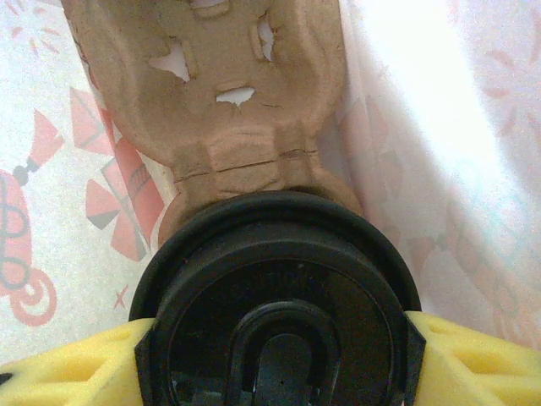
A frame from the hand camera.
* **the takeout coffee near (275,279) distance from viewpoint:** 80 millimetres
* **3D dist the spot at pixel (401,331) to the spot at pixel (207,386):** 51 millimetres
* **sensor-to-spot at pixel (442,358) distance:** 65 millimetres
